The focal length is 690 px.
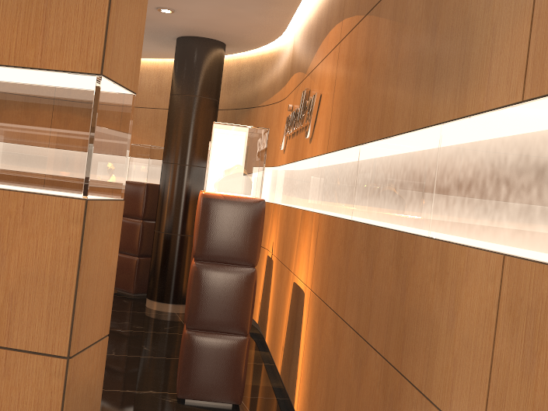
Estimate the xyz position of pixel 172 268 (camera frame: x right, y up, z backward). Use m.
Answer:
(-1.21, -0.75, -8.17)

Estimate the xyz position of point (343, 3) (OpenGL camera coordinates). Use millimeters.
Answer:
(464, 1363, -4662)

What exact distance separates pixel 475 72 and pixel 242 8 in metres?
4.84

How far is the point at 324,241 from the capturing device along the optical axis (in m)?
4.36

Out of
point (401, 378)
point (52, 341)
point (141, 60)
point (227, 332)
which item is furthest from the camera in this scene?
point (141, 60)

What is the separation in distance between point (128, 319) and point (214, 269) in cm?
298

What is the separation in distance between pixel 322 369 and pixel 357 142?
1.30 metres

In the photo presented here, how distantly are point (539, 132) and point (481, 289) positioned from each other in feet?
1.57

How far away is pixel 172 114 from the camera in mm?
8243

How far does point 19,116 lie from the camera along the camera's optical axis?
2.20 metres

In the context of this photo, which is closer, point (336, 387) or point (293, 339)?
point (336, 387)

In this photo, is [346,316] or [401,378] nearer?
[401,378]

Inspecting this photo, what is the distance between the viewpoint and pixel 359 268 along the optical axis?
3387mm

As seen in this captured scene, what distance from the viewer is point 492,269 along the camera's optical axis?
6.30 feet

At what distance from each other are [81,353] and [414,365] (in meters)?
1.15

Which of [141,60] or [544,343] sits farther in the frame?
[141,60]

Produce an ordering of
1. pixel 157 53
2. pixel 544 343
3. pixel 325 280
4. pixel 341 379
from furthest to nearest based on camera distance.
pixel 157 53
pixel 325 280
pixel 341 379
pixel 544 343

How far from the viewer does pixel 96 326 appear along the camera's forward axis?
243 centimetres

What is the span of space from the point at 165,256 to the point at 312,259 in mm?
3830

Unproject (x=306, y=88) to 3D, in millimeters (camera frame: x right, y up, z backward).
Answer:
(267, 970, -5705)

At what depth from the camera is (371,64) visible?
3618 millimetres

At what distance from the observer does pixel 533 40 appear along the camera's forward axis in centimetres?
183

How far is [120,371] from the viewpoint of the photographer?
5.43 metres
